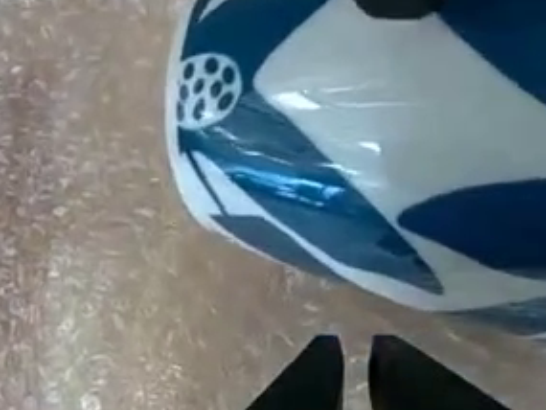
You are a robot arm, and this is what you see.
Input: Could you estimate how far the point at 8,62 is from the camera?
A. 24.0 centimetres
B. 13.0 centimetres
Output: A.
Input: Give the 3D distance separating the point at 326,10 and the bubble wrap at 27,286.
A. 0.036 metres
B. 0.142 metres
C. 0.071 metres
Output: B.
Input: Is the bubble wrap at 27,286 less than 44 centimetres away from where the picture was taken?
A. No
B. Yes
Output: B.
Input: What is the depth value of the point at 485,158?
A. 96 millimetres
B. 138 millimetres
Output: A.
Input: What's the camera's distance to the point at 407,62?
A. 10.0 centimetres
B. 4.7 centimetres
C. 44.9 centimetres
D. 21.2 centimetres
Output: A.
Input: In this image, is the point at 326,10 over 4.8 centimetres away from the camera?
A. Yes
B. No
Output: A.
